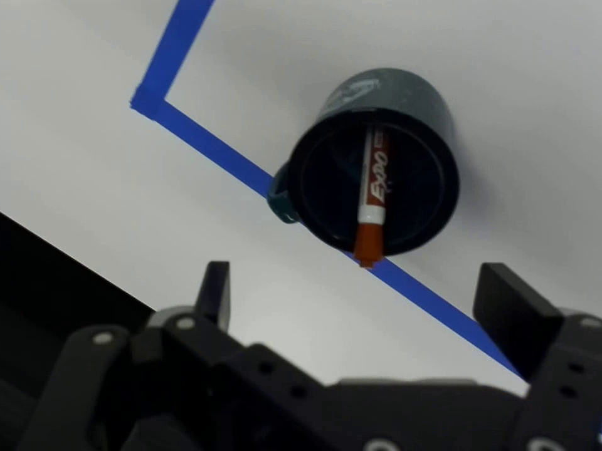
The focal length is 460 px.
Camera distance of the spot at (444,320)?
=> About 45.8 cm.
At what distance from the camera does the cup at (392,91) appear?
=> Estimated at 28.8 cm.
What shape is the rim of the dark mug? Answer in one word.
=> Round
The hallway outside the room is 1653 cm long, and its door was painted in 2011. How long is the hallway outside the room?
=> 1653 cm
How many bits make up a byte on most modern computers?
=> Eight bits
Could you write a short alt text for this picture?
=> A robot gripper's view of an Expo marker in a dark mug on a white surface marked with blue tape.
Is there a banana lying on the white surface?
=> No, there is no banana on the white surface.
Tell me the distance between the camera and the marker at (375,188).
=> About 30.2 cm from the camera.
